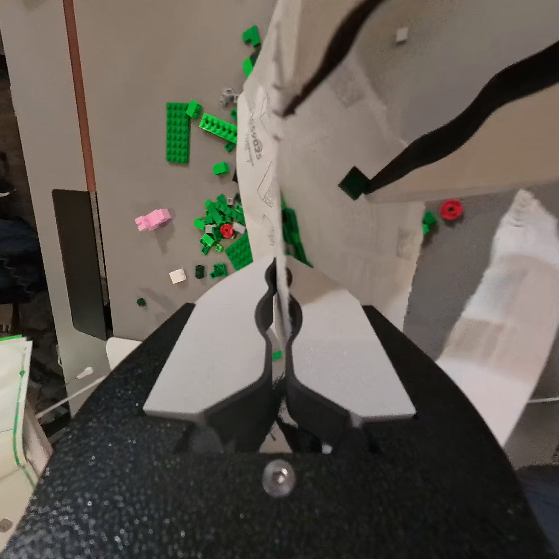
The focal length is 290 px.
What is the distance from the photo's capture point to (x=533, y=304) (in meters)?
0.149

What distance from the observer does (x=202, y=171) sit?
0.338 m

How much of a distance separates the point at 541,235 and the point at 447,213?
0.067 m

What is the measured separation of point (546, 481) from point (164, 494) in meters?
0.269

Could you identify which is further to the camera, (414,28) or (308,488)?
(414,28)

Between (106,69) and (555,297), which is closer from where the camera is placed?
(555,297)

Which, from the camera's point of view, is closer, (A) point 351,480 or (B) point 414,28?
(A) point 351,480

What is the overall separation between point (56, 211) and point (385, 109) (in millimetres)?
521

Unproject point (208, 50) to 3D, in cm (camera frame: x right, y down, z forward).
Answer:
(-7.5, -24.1, 30.0)

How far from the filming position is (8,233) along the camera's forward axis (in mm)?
1631

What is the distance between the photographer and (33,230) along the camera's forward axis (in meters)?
1.749

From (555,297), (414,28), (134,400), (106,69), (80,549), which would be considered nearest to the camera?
(80,549)

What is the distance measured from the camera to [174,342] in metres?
0.081

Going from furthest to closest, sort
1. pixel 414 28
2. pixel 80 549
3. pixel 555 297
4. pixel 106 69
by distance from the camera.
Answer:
1. pixel 106 69
2. pixel 414 28
3. pixel 555 297
4. pixel 80 549

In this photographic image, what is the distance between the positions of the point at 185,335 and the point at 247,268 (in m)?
0.040

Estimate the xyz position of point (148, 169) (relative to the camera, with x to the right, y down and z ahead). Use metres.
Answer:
(-0.172, -0.145, 0.372)

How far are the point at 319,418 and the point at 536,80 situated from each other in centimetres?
8.3

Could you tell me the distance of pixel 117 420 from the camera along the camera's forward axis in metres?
0.062

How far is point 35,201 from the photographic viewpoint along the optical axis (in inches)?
19.40

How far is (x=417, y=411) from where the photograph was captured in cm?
6.5

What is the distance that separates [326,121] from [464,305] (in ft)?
0.653

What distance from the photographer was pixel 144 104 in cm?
35.0

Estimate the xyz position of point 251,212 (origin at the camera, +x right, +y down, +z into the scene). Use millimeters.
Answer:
(-14, -32, 135)
